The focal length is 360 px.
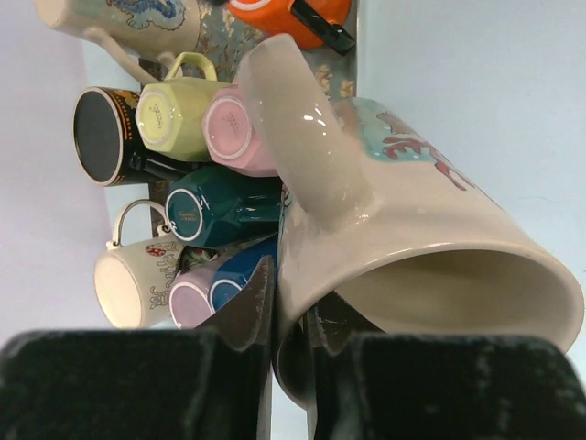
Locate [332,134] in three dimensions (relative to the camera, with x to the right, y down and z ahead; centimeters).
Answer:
(1.0, -2.3, 9.4)

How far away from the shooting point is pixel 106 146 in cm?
36.2

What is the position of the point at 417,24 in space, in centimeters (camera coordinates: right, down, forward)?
(10.0, -16.4, 29.4)

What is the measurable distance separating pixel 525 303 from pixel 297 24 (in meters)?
0.268

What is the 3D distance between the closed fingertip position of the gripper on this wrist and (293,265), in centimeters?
3.7

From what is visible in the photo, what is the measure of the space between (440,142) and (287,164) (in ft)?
0.806

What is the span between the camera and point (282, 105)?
0.301 feet

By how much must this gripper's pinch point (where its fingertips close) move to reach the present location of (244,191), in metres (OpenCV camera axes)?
(-0.045, -0.047, 0.181)

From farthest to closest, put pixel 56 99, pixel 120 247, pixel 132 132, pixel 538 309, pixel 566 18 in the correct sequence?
pixel 56 99 > pixel 120 247 > pixel 132 132 > pixel 566 18 > pixel 538 309

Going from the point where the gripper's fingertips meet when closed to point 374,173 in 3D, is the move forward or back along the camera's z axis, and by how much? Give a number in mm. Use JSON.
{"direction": "back", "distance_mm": 33}

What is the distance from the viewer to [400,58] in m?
0.306

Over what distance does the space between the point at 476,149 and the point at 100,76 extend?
0.537 metres

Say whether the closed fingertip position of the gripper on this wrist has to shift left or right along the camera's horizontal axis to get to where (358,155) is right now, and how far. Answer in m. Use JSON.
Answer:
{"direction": "right", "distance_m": 0.024}

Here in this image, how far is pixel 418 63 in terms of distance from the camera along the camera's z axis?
299 mm

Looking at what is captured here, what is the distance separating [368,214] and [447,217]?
2.1 centimetres

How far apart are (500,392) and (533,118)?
0.297 meters

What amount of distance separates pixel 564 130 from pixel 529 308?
0.660 ft

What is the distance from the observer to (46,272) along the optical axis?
0.525 meters

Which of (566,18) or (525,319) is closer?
(525,319)

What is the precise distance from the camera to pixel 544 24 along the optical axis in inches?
9.89

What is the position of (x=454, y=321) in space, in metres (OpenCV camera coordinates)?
(0.065, 0.041, 0.146)

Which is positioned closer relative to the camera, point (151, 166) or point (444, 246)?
point (444, 246)

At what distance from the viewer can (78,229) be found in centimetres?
56.0

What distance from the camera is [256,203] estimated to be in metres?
0.329

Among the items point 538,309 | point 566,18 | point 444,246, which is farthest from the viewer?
point 566,18

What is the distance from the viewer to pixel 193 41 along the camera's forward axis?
0.417 metres

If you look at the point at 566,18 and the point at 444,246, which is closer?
the point at 444,246
